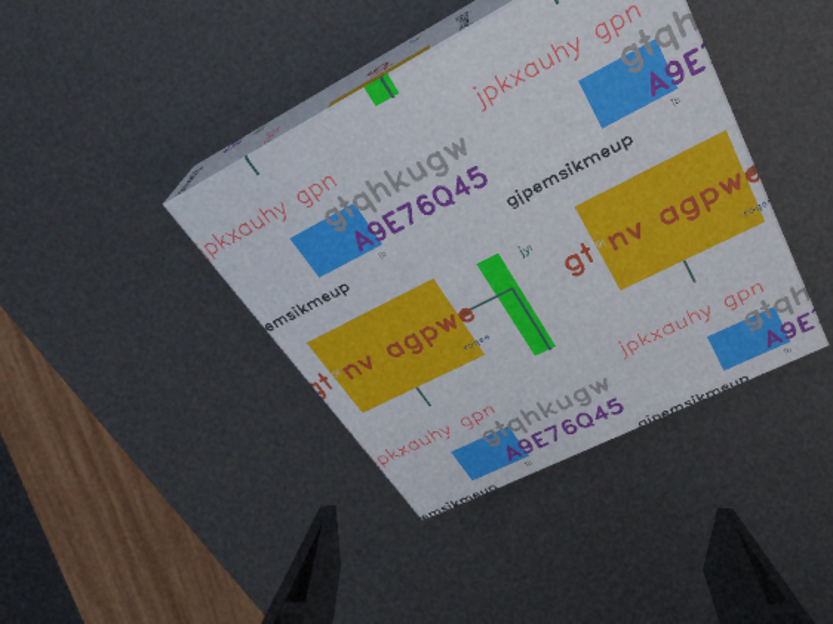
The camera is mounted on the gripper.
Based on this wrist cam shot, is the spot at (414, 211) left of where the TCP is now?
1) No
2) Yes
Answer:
2
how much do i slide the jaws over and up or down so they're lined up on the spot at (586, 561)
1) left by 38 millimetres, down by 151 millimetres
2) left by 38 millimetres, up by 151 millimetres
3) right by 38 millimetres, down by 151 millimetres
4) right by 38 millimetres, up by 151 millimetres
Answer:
3
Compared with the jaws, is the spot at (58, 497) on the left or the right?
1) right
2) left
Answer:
2
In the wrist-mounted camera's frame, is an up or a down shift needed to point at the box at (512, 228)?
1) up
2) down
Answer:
1
